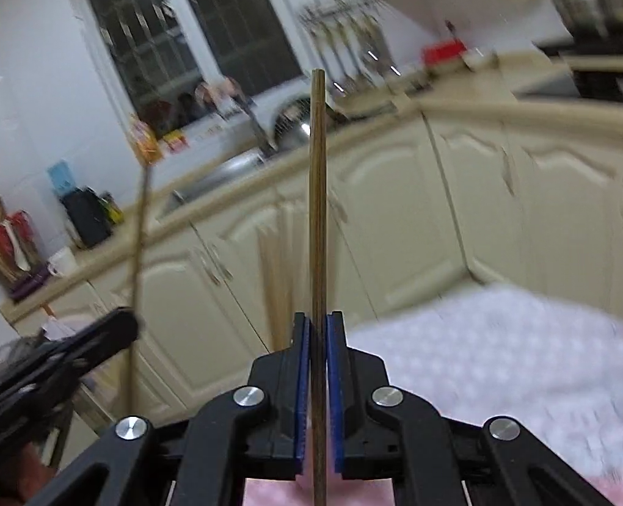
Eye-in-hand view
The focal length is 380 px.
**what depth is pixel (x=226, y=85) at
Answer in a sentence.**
Pixel (x=226, y=85) appears at a camera distance of 1.376 m.

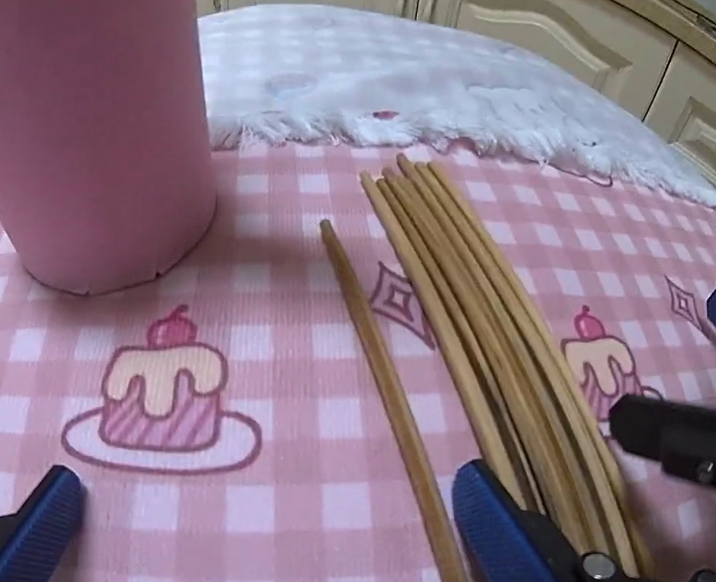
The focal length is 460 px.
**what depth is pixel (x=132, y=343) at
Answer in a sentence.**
Pixel (x=132, y=343) appears at a camera distance of 0.125 m.

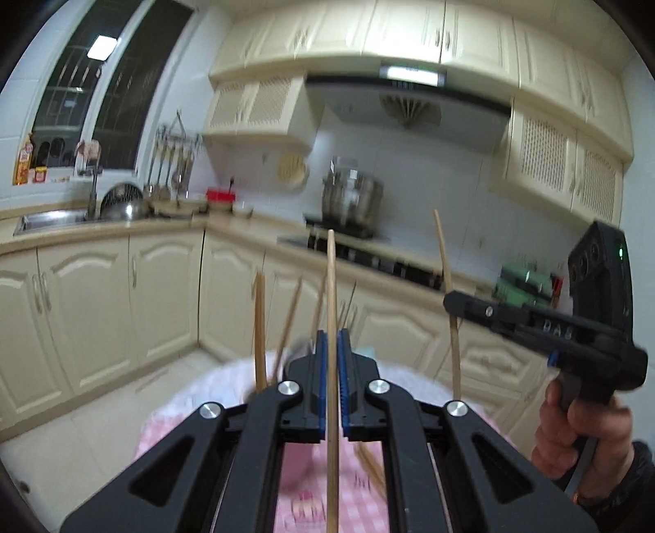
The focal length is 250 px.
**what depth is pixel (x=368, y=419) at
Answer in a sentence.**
Pixel (x=368, y=419) appears at a camera distance of 0.073 m.

